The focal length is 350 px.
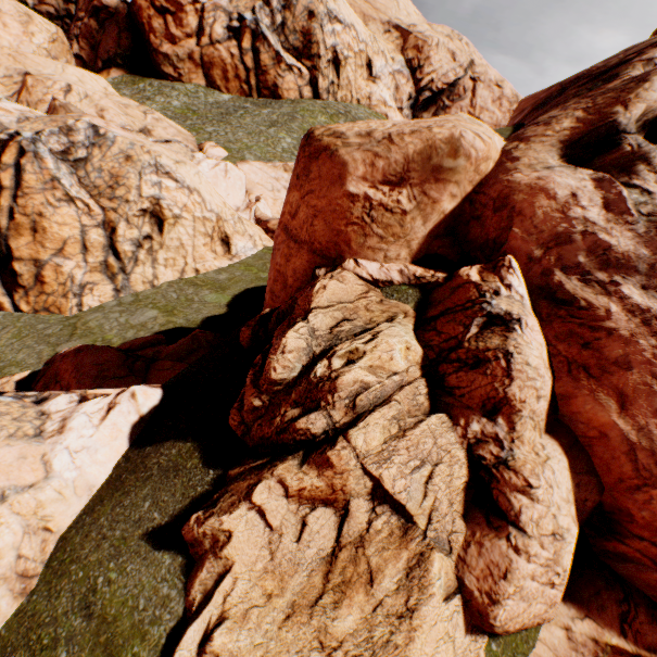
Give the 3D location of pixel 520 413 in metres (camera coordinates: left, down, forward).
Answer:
(-2.91, 1.28, 5.29)

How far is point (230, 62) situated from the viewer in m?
47.4

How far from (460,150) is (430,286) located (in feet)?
8.12

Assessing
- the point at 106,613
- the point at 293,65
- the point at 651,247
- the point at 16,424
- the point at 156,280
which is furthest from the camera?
the point at 293,65

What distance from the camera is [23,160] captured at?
15.3m

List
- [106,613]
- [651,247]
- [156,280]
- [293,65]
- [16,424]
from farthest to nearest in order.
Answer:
[293,65] > [156,280] > [16,424] > [651,247] > [106,613]

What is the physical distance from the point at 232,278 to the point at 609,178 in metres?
17.6

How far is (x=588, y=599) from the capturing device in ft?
16.5

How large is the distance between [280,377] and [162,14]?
62517 millimetres

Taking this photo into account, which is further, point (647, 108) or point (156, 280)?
point (156, 280)

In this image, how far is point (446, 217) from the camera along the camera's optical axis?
22.5 ft

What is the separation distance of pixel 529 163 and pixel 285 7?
192ft

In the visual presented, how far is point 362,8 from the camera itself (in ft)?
208

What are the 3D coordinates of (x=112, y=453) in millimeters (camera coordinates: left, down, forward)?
(4059, 2345, 6514)

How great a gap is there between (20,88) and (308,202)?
36.2m

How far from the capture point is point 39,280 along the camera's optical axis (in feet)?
51.7

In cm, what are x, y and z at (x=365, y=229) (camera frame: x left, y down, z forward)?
(-70, -189, 664)

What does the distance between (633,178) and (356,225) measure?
4.77 metres

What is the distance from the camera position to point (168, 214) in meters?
18.4

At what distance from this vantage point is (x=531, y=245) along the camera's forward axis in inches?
239

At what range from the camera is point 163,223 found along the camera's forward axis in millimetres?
18290

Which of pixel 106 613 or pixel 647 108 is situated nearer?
pixel 106 613
